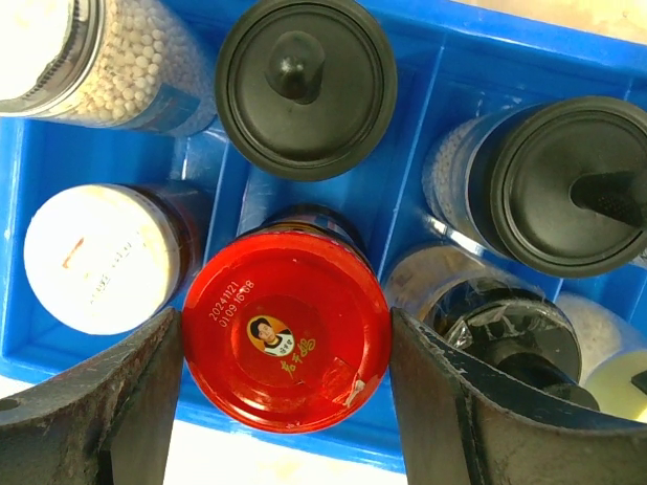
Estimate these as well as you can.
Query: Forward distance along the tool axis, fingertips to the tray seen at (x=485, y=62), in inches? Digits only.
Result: 4.3
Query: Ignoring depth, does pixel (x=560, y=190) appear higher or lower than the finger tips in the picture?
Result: higher
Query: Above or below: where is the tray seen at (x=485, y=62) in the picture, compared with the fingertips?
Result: above
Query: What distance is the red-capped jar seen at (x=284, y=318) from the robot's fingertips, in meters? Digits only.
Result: 0.018
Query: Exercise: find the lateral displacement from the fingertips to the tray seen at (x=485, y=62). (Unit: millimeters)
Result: right by 84
